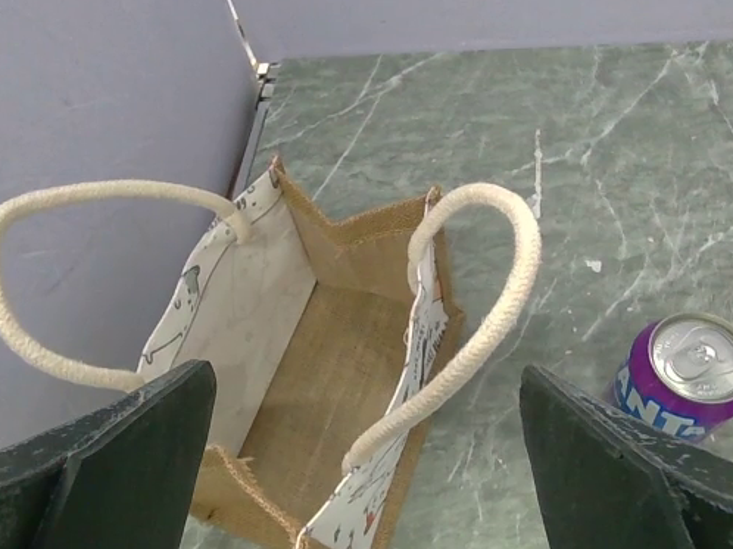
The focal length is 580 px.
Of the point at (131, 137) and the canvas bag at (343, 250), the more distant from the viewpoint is the point at (131, 137).
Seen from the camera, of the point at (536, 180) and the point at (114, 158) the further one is the point at (536, 180).
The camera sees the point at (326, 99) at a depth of 62.4 cm.
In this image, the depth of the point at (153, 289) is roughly 47.2 cm.
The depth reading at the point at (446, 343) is 45.4 cm.
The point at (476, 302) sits 47.1 cm from the camera.
